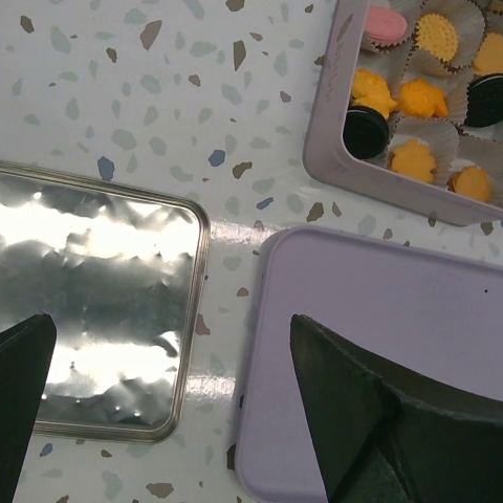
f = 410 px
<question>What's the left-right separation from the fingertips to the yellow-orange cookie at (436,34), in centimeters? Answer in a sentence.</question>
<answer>The TCP must translate sideways to align with the yellow-orange cookie at (436,34), by 22.5 centimeters right.</answer>
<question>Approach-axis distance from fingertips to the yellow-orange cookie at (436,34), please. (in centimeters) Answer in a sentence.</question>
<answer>In the gripper's forward direction, the gap from the tips to the yellow-orange cookie at (436,34) measures 30.1 centimeters.</answer>
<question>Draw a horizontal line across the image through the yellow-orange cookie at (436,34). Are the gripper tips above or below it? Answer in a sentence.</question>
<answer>In the image, the gripper tips are below the yellow-orange cookie at (436,34).</answer>
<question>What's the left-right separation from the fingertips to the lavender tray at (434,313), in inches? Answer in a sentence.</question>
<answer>Relative to the jaws, the side-to-side position of the lavender tray at (434,313) is 8.9 inches right.</answer>
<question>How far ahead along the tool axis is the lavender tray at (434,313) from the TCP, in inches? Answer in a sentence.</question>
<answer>Ignoring sideways offset, the lavender tray at (434,313) is ahead of the fingertips along the tool axis by 4.7 inches.</answer>
